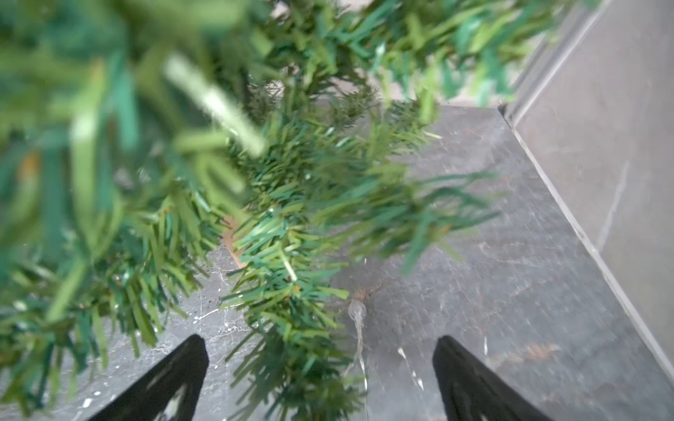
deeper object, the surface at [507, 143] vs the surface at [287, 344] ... the surface at [507, 143]
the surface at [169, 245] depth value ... 100 millimetres
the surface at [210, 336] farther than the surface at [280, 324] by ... 120 millimetres
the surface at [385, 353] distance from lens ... 210 millimetres
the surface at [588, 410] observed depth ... 194 millimetres
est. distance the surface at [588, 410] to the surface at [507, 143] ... 327 millimetres
